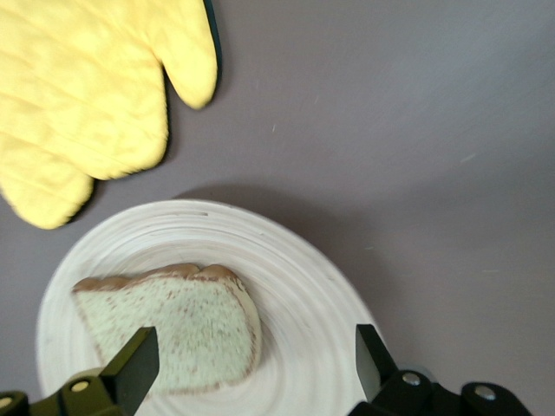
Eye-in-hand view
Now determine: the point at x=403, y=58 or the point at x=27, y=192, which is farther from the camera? The point at x=27, y=192
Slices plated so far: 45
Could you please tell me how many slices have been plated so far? 45 slices.
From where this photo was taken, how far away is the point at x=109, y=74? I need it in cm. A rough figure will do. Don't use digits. Twenty-five centimetres
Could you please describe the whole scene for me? A slice of bread rests on a round, whitish plate on a grey surface. A yellow quilted mitt lies at the upper left, and two black gripper fingers reach in from the bottom of the view.
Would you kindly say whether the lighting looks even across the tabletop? No, it's uneven, with soft shadows.
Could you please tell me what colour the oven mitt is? Yellow with dark edging.
